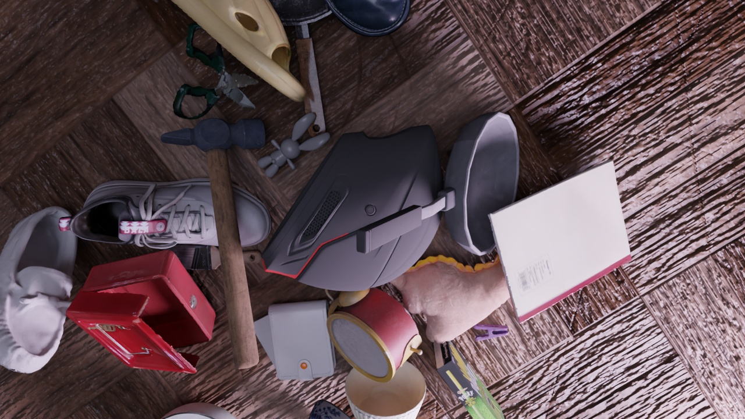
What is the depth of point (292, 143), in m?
0.711
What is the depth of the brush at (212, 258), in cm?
78.2
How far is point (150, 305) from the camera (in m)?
0.679
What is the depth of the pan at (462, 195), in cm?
60.1
